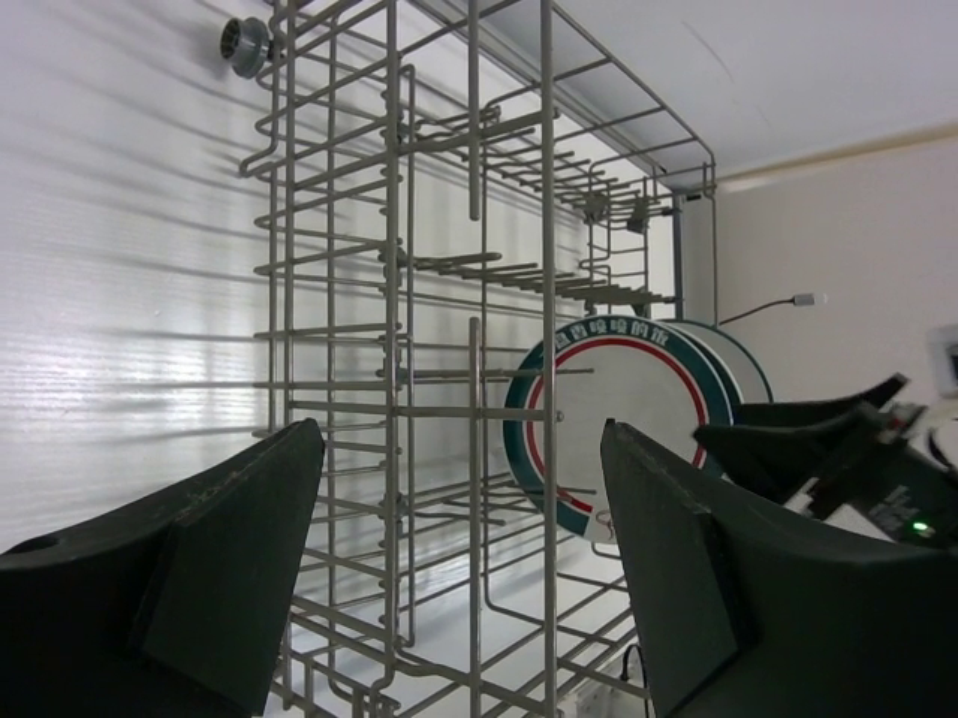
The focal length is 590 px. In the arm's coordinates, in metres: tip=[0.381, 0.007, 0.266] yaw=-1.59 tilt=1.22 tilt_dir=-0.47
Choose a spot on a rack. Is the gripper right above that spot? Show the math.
Rack: pixel (337, 123)
Spot straight below the gripper: (103, 438)
Offset right in the image ≈ 0.136 m
Offset up in the image ≈ 0.236 m
Image right, in the arm's axes = (cos(yaw), sin(yaw)) = (cos(-1.59), sin(-1.59)) = (-0.019, -1.000)
Image up, in the arm's axes = (-sin(yaw), cos(yaw)) = (1.000, -0.019)
Move = offset right · image right + offset up · image up = 0.136 · (-0.019, -1.000) + 0.236 · (1.000, -0.019) = (0.233, -0.140) m
Goal = tip + move = (0.381, 0.007) + (0.233, -0.140) = (0.614, -0.133) m
Length of the move = √(0.233² + (-0.140)²) = 0.272 m
Lined up (within 0.02 m)? 0.272 ≥ 0.02, so no
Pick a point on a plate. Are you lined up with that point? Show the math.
Plate: pixel (650, 380)
Spot straight below the gripper: (103, 438)
Offset right in the image ≈ 0.410 m
Offset up in the image ≈ 0.051 m
Image right, in the arm's axes = (cos(yaw), sin(yaw)) = (cos(-1.59), sin(-1.59)) = (-0.019, -1.000)
Image up, in the arm's axes = (-sin(yaw), cos(yaw)) = (1.000, -0.019)
Move = offset right · image right + offset up · image up = 0.410 · (-0.019, -1.000) + 0.051 · (1.000, -0.019) = (0.043, -0.411) m
Goal = tip + move = (0.381, 0.007) + (0.043, -0.411) = (0.424, -0.404) m
Length of the move = √(0.043² + (-0.411)²) = 0.413 m
Lined up (within 0.02 m)? 0.413 ≥ 0.02, so no
